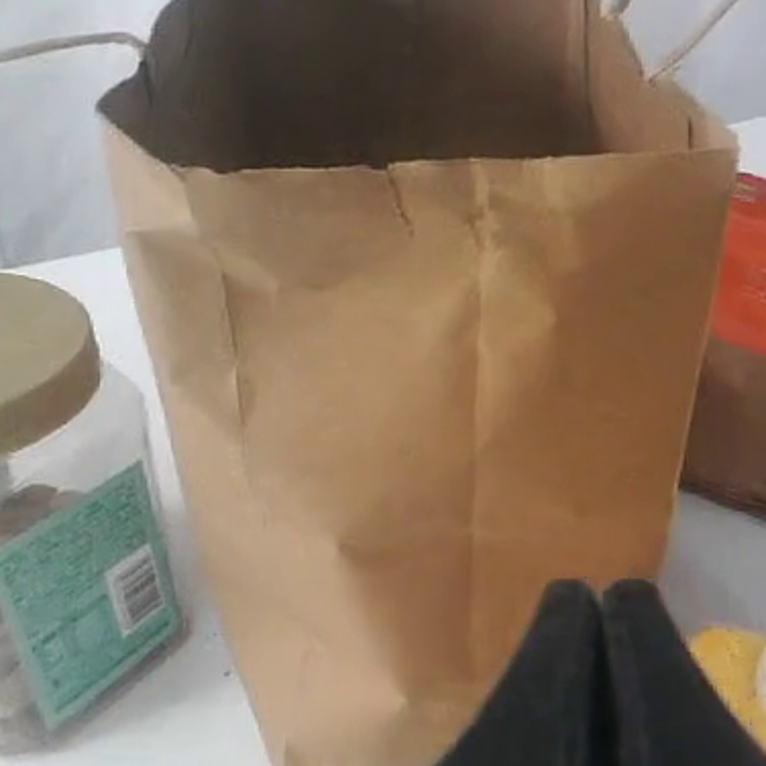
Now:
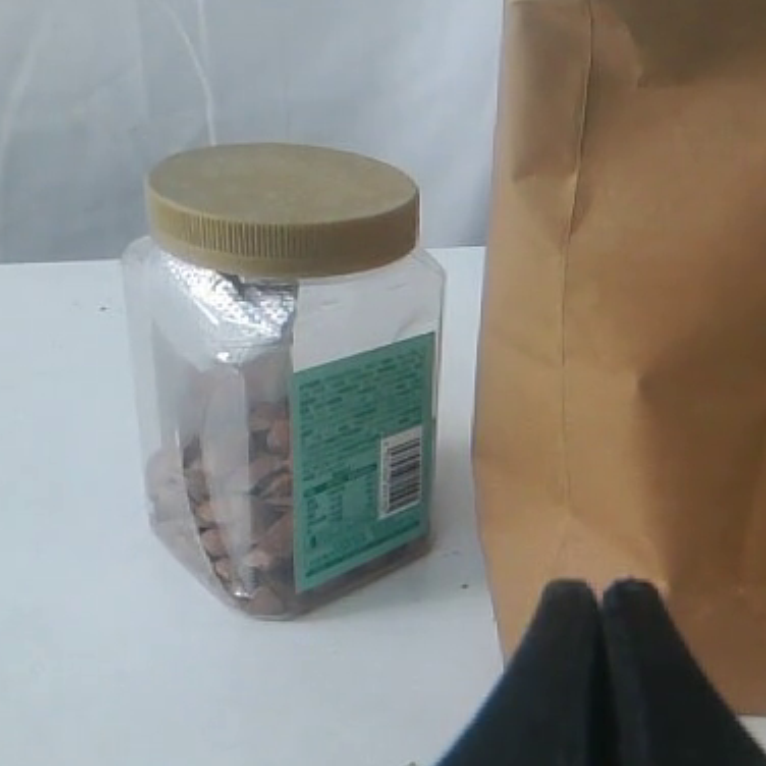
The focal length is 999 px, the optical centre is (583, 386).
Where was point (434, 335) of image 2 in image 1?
[142, 461]
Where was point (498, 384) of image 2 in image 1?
[209, 530]
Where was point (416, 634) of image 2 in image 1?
[181, 739]
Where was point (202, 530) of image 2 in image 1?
out of view
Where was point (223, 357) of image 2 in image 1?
out of view
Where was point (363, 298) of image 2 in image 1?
[50, 462]
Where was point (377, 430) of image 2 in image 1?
[99, 566]
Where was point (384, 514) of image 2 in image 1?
[127, 630]
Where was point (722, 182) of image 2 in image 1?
[379, 377]
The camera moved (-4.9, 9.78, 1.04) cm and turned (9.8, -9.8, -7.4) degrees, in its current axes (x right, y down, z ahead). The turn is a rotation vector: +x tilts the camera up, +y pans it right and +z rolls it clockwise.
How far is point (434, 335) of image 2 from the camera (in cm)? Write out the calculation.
Same point in image 1: (142, 461)
Lens distortion: small
Corrected for the turn = (142, 461) rotated by (-9.8, 9.8, 7.4) degrees = (310, 582)
Disparity in y = 582 - 335 = 247 px
Pixels from centre = 582 - 386 = 196 px
Depth = (focal length * move down - pixels from centre * move ahead) / disparity = (999 * 9.78 - 196 * 1.04) / 247 = (9770.22 - 203.84) / 247 = 9566.38 / 247 = 38.7 cm
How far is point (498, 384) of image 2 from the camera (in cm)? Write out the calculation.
Same point in image 1: (209, 530)
Lens distortion: small
Corrected for the turn = (209, 530) rotated by (-9.8, 9.8, 7.4) degrees = (358, 660)
Disparity in y = 660 - 384 = 276 px
Pixels from centre = 660 - 386 = 274 px
Depth = (focal length * move down - pixels from centre * move ahead) / disparity = (999 * 9.78 - 274 * 1.04) / 276 = (9770.22 - 284.96) / 276 = 9485.26 / 276 = 34.4 cm
